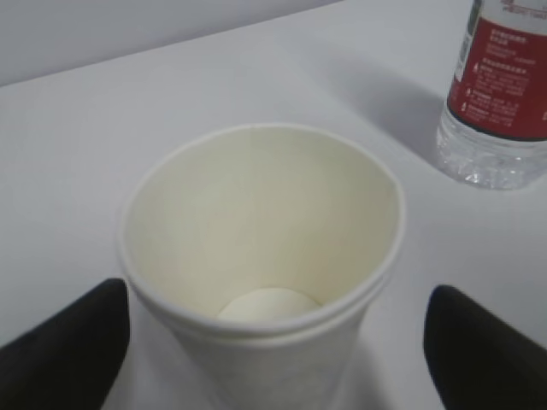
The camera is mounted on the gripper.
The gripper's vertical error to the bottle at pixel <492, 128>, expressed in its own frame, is one inch up.
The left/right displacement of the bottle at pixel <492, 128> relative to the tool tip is four inches to the right.
